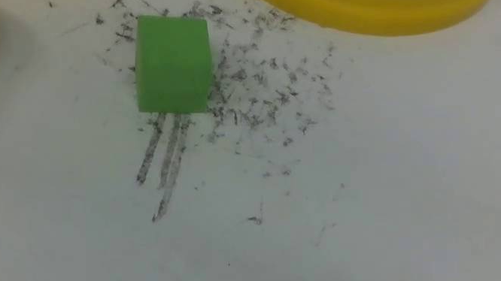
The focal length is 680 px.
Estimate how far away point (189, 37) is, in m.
0.335
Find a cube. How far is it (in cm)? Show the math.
Location: (173, 54)
Edge pixels: (174, 17), (174, 113)
Span in the image = 113 − 17 = 96 px
Actual span ≈ 4.7 cm
Distance from the camera = focal length × actual span / span in the image = 680 × 4.7 / 96 = 33.3 cm
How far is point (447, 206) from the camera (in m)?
0.352
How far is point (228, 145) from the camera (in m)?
0.348
